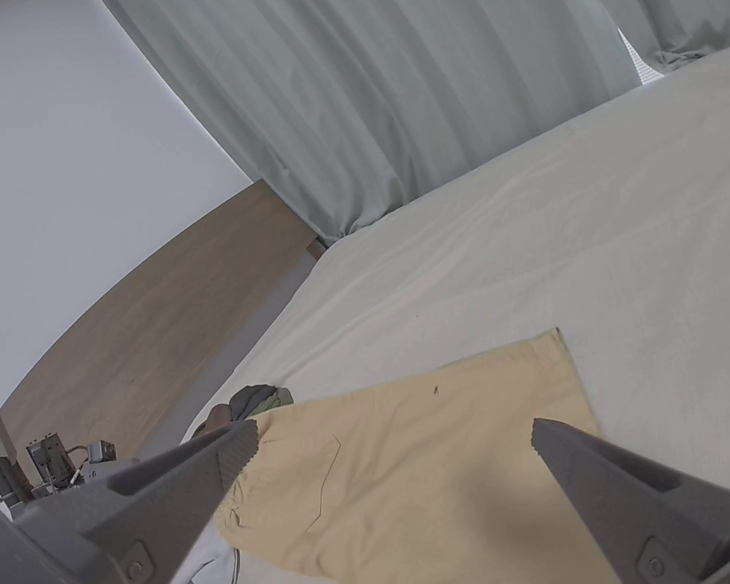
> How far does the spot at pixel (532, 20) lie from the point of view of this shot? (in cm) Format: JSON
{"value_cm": 56.0}
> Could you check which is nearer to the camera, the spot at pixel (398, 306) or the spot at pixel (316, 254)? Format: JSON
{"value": "spot at pixel (398, 306)"}
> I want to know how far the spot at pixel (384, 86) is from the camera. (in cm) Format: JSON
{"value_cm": 89.7}
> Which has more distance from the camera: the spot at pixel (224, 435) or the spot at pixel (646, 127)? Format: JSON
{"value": "spot at pixel (646, 127)"}
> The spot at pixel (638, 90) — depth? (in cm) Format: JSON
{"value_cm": 50.6}
